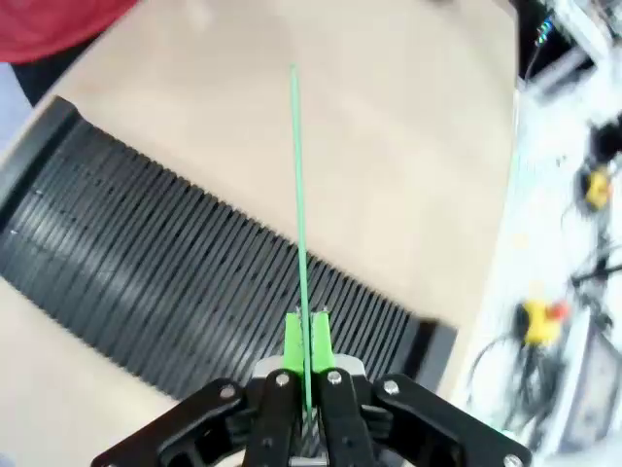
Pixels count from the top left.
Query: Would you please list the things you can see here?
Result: Gripper, thin green stick, black ridged rack, table, red fabric, yellow-and-red devices, cables
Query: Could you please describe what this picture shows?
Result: A gripper with bright green fingertips holds a thin green stick above a black ridged rack on a light wooden table, with blurry equipment in the background.
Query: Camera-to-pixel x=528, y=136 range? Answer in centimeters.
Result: Approx. 75.0 cm.
